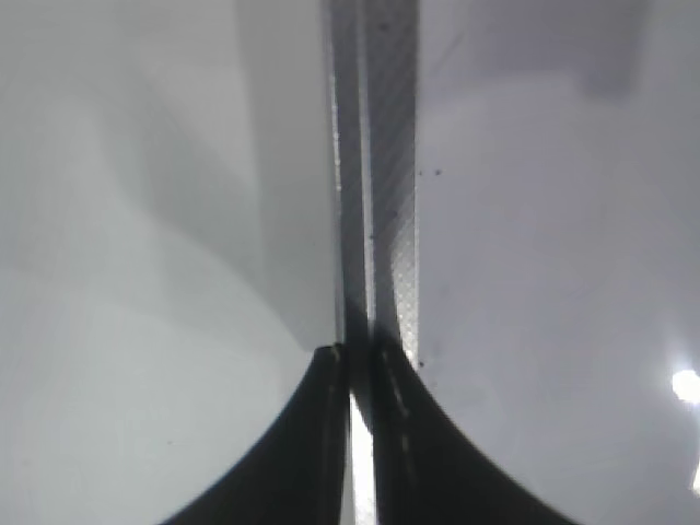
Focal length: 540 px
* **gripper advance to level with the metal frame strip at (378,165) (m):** 0.010
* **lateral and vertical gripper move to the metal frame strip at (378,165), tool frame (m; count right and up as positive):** (0.003, 0.051)
